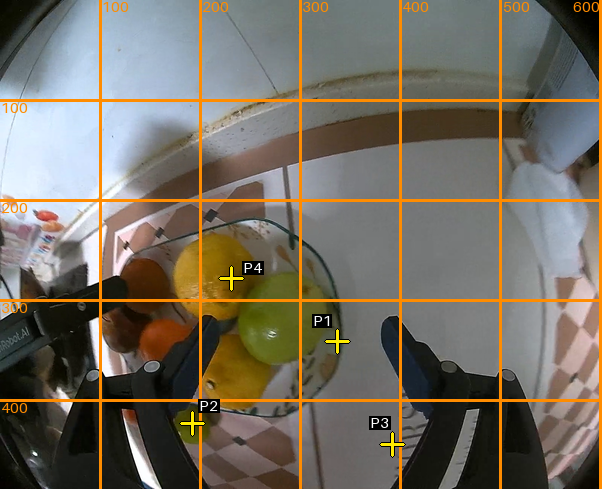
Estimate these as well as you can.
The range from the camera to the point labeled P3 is 6 inches.
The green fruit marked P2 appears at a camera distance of 6 inches.
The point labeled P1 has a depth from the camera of 6 inches.
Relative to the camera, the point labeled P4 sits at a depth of 6 inches.
